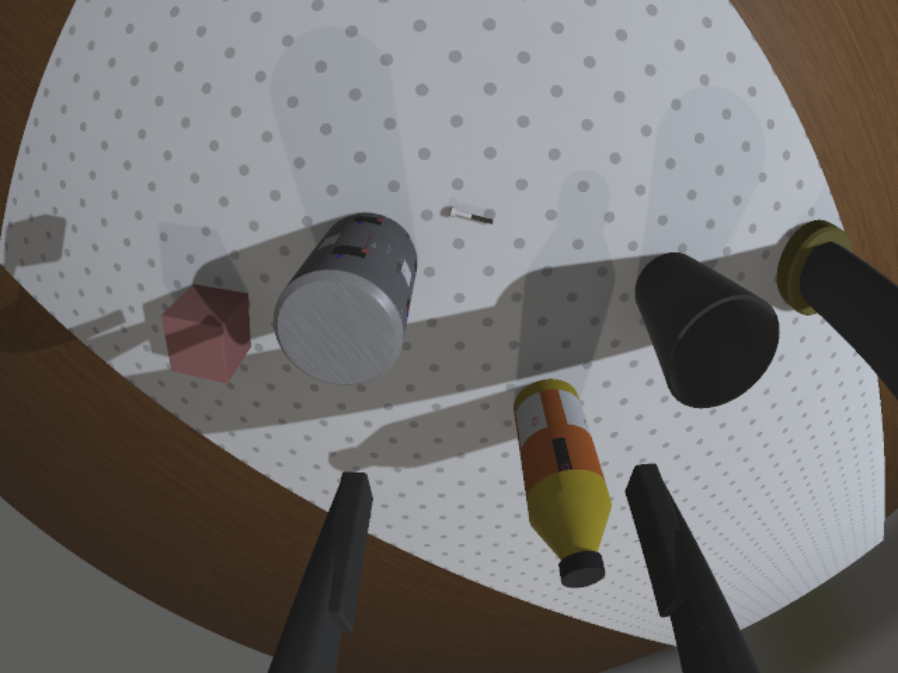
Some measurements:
Does the block lie left or right of the jaws?
[A] right
[B] left
-> [B]
On which side, left or right, of the fingers is the bottle?
[A] right
[B] left
-> [A]
How much more forward travel do the fingers need to be level with the bolt?
[A] 48mm
[B] 22mm
[C] 229mm
[D] 105mm
-> [C]
gripper pushed 80mm where it points... still short of the cup?
[A] No
[B] Yes
-> [B]
How much approach distance remains between the fingertips and the bottle?
[A] 28mm
[B] 254mm
[C] 121mm
[D] 58mm
-> [C]
left or right of the jaws: the point at (430,237)
[A] left
[B] right
-> [A]
How far past the fingertips, in the pointing direction, is the point at (215,53)?
[A] 121mm
[B] 235mm
-> [B]
